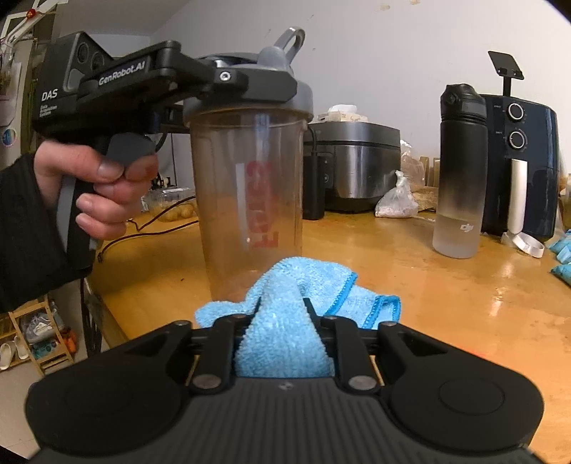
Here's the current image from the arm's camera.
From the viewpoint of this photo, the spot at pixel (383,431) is 3.9 cm away.
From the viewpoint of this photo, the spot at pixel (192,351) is 8.3 cm away.
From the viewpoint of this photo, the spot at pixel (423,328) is 18.5 cm away.
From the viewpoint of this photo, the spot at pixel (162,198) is 56.4 cm away.
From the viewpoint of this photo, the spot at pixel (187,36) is 155.4 cm away.
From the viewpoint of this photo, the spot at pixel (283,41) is 14.5 cm away.
